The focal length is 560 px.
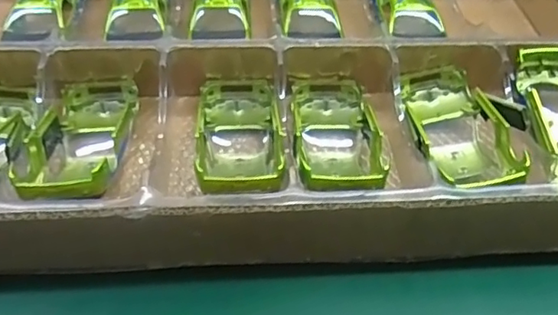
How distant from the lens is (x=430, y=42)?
1.325ft

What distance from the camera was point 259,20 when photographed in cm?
49.9

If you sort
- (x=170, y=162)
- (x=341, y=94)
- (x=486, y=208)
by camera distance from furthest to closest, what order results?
(x=341, y=94) → (x=170, y=162) → (x=486, y=208)

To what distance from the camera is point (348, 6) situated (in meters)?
0.510

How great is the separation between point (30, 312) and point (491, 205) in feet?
0.839

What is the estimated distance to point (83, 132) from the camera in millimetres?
393

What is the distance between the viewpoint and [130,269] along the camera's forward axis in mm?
319

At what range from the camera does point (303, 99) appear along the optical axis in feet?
1.362

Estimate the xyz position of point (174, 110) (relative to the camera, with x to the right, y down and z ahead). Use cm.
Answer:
(-7.6, -3.4, 41.2)

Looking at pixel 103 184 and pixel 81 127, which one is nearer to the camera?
pixel 103 184

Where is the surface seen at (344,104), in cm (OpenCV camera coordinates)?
(4.8, -3.9, 41.7)

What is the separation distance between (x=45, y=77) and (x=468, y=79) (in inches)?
11.75

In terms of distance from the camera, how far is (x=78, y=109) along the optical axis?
0.405 meters

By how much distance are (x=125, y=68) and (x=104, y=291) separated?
163 mm

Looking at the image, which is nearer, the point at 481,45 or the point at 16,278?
the point at 16,278

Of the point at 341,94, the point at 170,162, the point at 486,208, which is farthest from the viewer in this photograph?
the point at 341,94

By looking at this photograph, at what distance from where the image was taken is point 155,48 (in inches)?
15.44

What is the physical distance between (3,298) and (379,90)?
0.275 meters

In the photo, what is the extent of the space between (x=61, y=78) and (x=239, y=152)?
136 millimetres

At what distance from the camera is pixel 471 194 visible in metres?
0.307

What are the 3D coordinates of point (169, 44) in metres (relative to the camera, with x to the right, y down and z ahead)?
(-0.076, -0.079, 0.394)

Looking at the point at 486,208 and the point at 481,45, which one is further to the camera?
the point at 481,45

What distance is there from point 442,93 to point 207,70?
6.86 inches
